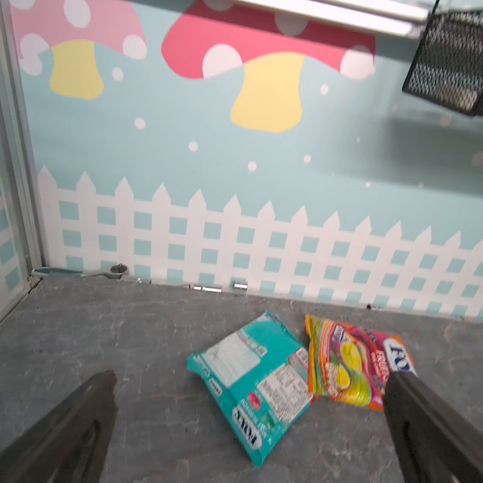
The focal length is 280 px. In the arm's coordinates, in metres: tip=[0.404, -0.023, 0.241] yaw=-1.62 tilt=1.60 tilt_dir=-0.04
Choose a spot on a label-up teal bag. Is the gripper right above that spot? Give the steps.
Label-up teal bag: pixel (252, 368)
Where the gripper would land: below the picture
Offset right in the picture ≈ 0.038 m
Offset up in the picture ≈ 0.182 m
Picture right, in the arm's axes = (cos(yaw), sin(yaw)) = (cos(-1.62), sin(-1.62)) = (-0.049, -0.999)
Picture up, in the arm's axes = (-sin(yaw), cos(yaw)) = (0.999, -0.049)
Move = offset right × picture right + offset up × picture up = 0.038 × (-0.049, -0.999) + 0.182 × (0.999, -0.049) = (0.180, -0.047) m
Goal = tip + move = (0.404, -0.023) + (0.180, -0.047) = (0.584, -0.070) m
Length of the move = √(0.180² + (-0.047)²) = 0.186 m
Lined up (within 0.02 m)? 0.186 ≥ 0.02, so no
